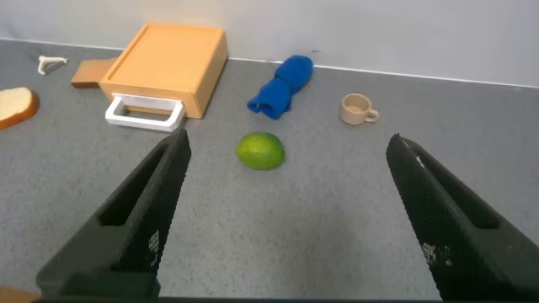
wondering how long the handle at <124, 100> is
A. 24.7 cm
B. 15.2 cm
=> B
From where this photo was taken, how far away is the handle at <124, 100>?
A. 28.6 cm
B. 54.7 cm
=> B
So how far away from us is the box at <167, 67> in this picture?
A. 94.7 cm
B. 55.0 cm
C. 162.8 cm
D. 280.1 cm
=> B
